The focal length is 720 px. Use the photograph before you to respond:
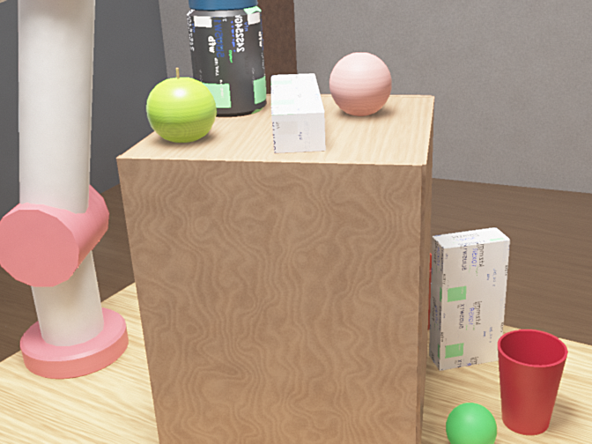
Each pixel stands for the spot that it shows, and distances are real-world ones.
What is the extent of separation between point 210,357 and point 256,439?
10.8 cm

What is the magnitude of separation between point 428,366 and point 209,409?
33.0 cm

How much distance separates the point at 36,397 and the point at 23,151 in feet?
1.037

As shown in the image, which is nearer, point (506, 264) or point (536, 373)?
point (536, 373)

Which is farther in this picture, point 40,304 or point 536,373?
point 40,304

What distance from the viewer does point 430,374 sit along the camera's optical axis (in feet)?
3.087

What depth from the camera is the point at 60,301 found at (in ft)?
3.159

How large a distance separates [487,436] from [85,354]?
20.85 inches

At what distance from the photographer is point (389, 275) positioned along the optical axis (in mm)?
663

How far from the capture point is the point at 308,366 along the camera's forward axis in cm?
72.0

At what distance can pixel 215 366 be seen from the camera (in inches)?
29.26

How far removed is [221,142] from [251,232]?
9.8 cm

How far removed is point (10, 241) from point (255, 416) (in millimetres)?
391

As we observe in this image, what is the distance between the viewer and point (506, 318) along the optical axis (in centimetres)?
273.9

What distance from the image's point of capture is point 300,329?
2.314ft

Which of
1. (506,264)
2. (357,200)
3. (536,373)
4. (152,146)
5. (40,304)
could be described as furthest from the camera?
(40,304)

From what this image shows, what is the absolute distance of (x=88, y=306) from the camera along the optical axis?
0.986 meters

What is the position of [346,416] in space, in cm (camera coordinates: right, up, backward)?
(5.2, -19.9, -73.5)

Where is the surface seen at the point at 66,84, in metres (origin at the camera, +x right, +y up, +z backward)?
(-0.267, 0.161, -0.855)

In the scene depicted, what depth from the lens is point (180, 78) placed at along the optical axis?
0.694 metres

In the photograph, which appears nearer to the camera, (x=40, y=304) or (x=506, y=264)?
(x=506, y=264)

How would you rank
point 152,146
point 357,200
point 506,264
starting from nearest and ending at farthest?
1. point 357,200
2. point 152,146
3. point 506,264

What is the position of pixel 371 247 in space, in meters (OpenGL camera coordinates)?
(0.069, -0.023, -0.655)
